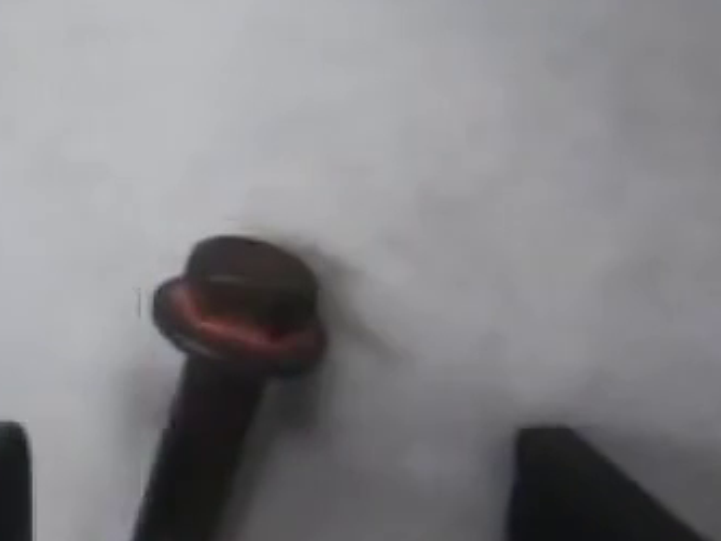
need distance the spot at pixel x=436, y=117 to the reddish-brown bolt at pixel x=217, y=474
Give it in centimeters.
~4.9 cm.

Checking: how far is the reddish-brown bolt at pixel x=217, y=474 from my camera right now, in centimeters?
~12.5 cm.

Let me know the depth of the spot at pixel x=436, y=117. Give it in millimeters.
~117 mm.

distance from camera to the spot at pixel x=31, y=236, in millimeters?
~133 mm.

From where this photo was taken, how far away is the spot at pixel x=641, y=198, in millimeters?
~114 mm.

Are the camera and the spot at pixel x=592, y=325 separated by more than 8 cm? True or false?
True.

